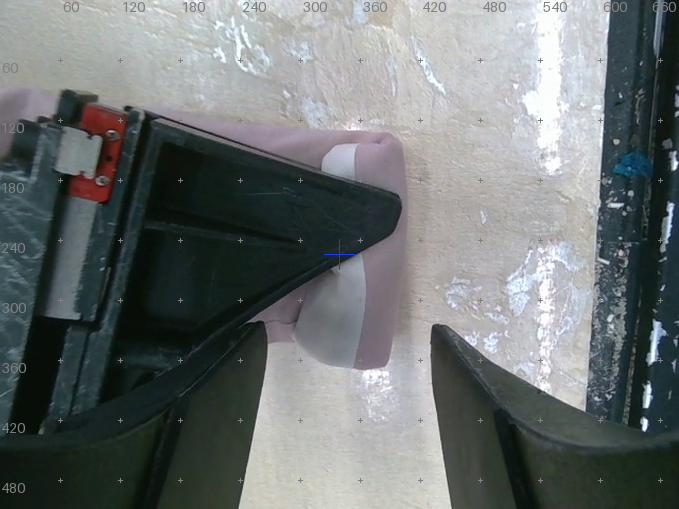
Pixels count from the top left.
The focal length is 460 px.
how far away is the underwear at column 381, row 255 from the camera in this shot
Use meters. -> 0.167
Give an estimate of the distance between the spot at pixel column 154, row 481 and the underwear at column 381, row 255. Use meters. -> 0.110
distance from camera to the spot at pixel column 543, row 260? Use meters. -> 0.171
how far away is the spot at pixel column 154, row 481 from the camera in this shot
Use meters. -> 0.073
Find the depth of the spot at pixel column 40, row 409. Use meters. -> 0.114
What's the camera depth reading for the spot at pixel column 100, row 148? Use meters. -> 0.103
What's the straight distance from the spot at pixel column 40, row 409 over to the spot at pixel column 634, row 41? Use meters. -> 0.209
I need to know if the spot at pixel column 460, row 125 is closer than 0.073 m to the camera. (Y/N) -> N
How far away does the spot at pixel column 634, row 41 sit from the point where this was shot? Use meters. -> 0.150
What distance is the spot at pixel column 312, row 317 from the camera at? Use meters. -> 0.173
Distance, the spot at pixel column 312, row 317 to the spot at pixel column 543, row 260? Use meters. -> 0.091
